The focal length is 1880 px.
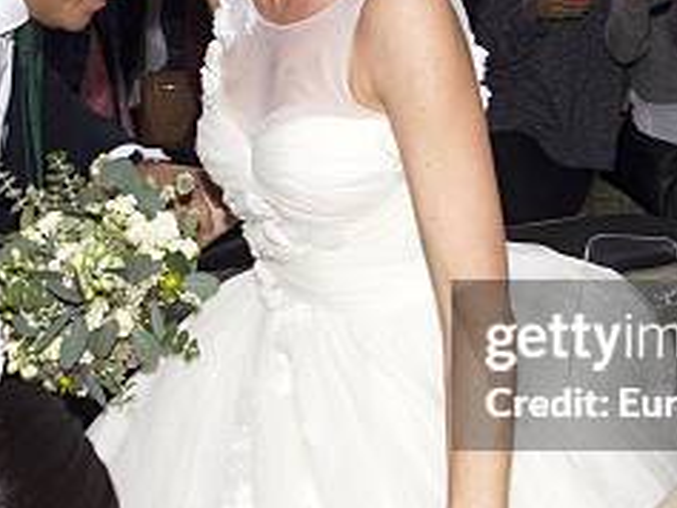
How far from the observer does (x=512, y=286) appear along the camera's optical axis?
10.1ft

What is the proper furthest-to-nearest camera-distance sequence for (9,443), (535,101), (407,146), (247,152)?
(535,101)
(247,152)
(407,146)
(9,443)

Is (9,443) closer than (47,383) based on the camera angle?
Yes

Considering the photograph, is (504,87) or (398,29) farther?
(504,87)

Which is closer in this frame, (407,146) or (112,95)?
(407,146)

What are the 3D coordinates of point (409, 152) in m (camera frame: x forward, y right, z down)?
(2.51, 0.10, -0.14)

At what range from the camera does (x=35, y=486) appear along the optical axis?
2103mm

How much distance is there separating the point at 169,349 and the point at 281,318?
0.19 metres

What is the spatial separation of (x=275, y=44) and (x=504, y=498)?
0.97m

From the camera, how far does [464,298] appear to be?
2433 millimetres

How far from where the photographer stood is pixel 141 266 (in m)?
2.90

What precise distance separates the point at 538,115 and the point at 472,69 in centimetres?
336

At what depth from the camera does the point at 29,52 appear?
3190 millimetres

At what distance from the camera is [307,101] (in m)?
2.89

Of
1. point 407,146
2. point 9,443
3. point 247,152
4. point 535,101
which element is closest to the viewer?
point 9,443

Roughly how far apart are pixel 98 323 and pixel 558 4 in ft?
10.6

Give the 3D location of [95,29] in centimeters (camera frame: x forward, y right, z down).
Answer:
(606, -79, -73)

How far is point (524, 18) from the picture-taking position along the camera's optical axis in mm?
5872

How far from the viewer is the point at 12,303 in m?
2.88

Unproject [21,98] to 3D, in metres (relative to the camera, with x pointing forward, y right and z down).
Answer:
(3.25, -0.55, -0.27)

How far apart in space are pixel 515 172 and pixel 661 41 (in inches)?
24.8

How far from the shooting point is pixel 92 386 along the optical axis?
9.67 feet

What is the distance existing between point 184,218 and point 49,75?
0.60m
